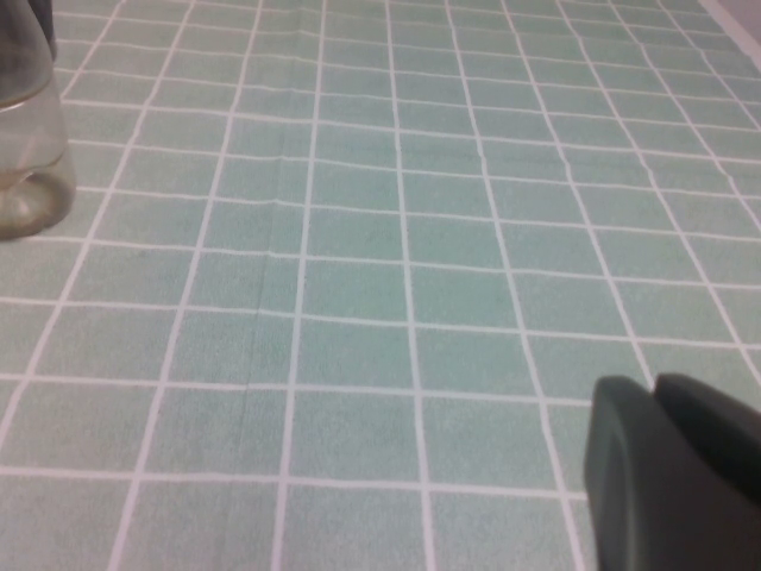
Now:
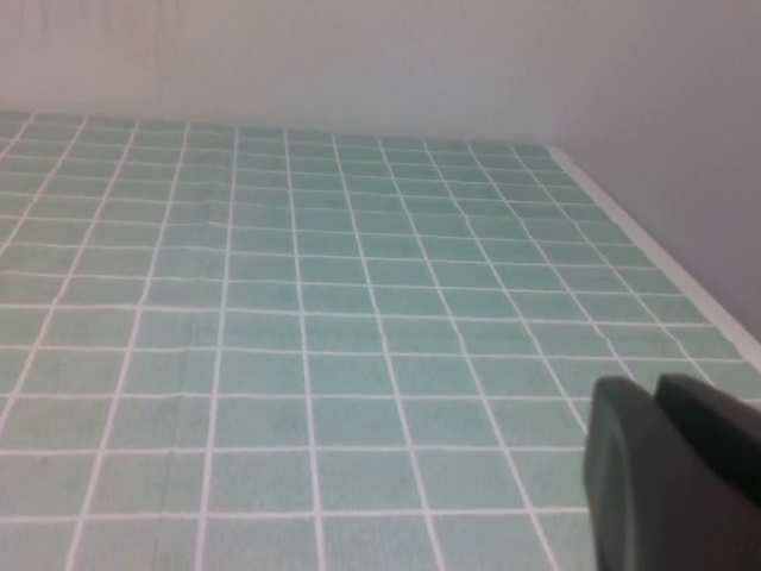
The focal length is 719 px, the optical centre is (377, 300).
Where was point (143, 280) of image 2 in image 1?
[234, 87]
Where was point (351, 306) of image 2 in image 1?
[449, 126]
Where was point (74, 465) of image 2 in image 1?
[172, 259]
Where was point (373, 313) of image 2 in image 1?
[473, 135]
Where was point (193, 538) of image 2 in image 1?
[288, 335]
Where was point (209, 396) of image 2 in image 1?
[303, 206]
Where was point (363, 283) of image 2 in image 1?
[463, 104]
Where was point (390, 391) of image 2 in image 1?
[488, 214]
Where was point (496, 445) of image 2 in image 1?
[601, 275]
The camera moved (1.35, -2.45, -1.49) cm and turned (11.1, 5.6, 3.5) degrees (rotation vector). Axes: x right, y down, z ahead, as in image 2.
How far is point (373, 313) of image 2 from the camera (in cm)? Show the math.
Match in image 1: (473, 135)
Lens distortion: small
Without the rotation = (473, 135) rotated by (-11.1, -5.6, -3.5) degrees = (395, 275)
Shift in y = 275 - 313 = -38 px
Pixels from centre = 275 - 300 = -25 px
Depth = (focal length · move down - pixels from centre · move ahead) / shift = (719 · (-2.45) - (-25) · (-1.49)) / (-38) = (-1761.55 - 37.25) / (-38) = -1798.8 / (-38) = 47.3 cm
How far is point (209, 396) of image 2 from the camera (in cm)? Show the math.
Match in image 1: (303, 206)
Lens distortion: small
Without the rotation = (303, 206) rotated by (-11.1, -5.6, -3.5) degrees = (230, 352)
Shift in y = 352 - 396 = -44 px
Pixels from centre = 352 - 300 = 52 px
Depth = (focal length · move down - pixels from centre · move ahead) / shift = (719 · (-2.45) - 52 · (-1.49)) / (-44) = (-1761.55 - (-77.48)) / (-44) = -1684.07 / (-44) = 38.3 cm
